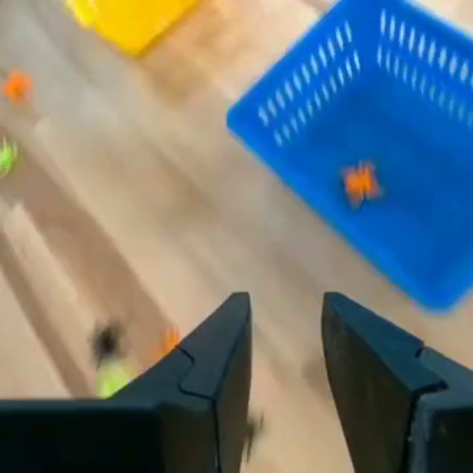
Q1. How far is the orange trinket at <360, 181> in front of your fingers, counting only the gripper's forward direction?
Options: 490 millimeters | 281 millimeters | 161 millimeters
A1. 161 millimeters

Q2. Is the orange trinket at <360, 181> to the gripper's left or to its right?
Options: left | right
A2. right

